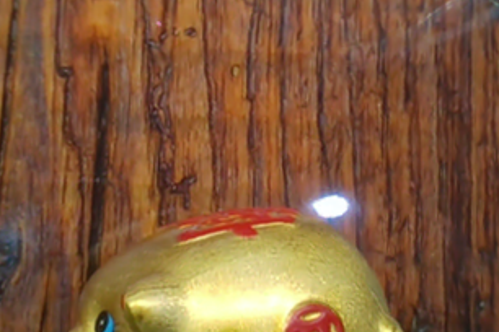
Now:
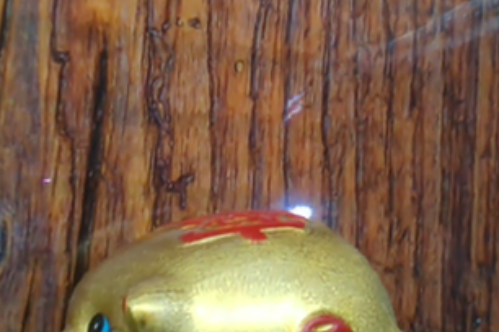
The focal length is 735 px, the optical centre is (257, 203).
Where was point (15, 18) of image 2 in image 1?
[20, 38]
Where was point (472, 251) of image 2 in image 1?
[472, 237]
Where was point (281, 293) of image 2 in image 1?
[270, 285]
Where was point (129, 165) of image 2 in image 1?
[134, 170]
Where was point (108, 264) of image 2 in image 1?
[112, 264]
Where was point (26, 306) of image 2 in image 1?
[43, 307]
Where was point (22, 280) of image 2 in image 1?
[38, 282]
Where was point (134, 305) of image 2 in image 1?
[132, 301]
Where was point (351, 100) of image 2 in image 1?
[346, 97]
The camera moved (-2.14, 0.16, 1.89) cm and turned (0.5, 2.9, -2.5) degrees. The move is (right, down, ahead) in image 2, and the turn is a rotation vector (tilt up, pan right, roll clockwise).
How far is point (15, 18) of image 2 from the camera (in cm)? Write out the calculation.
Same point in image 1: (20, 38)
Lens distortion: small
With the camera's turn undone = (20, 38) rotated by (-0.5, -2.9, 2.5) degrees = (-14, 31)
Parallax in x = -14 - 15 = -29 px
Pixels from centre = -14 - 257 = -271 px
Depth = (focal length * move right - pixels from centre * move ahead) / parallax = (735 * (-2.14) - (-271) * 1.89) / (-29) = (-1572.9 - (-512.19)) / (-29) = -1060.71 / (-29) = 36.6 cm
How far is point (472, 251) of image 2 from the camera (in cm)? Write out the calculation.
Same point in image 1: (472, 237)
Lens distortion: small
With the camera's turn undone = (472, 237) rotated by (-0.5, -2.9, 2.5) degrees = (430, 251)
Parallax in x = 430 - 472 = -42 px
Pixels from centre = 430 - 257 = 173 px
Depth = (focal length * move right - pixels from centre * move ahead) / parallax = (735 * (-2.14) - 173 * 1.89) / (-42) = (-1572.9 - 326.97) / (-42) = -1899.87 / (-42) = 45.2 cm
